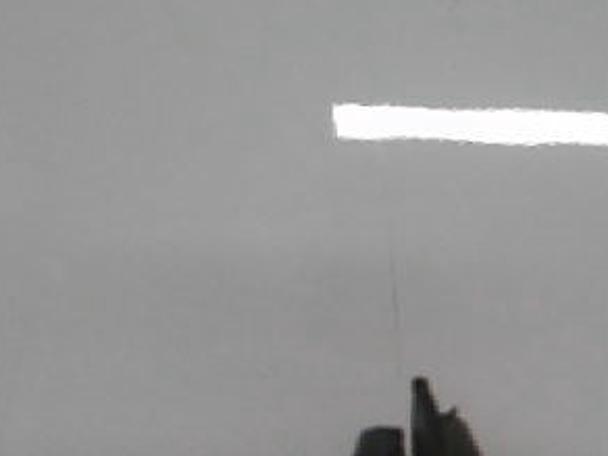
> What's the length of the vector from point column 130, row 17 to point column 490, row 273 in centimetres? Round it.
13 centimetres.
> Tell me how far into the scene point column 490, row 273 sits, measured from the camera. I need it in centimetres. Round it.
29 centimetres.
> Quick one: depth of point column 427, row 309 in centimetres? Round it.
29 centimetres.
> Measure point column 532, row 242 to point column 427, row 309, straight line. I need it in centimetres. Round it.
4 centimetres.
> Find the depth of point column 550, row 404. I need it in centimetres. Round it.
28 centimetres.
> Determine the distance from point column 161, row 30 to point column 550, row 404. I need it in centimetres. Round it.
16 centimetres.
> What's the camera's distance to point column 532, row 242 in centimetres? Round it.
29 centimetres.
